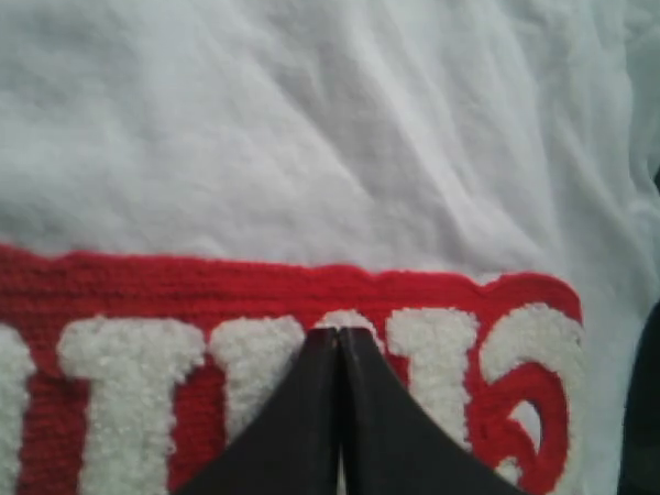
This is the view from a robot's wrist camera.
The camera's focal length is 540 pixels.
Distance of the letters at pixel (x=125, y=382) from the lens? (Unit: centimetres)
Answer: 10 centimetres
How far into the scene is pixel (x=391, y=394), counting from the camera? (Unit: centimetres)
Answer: 9 centimetres
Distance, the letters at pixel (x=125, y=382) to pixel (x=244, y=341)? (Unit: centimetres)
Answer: 2 centimetres
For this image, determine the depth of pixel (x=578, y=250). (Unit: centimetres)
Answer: 18 centimetres
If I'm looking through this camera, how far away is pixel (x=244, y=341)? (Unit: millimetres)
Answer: 108 millimetres
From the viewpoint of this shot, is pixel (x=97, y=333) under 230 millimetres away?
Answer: Yes
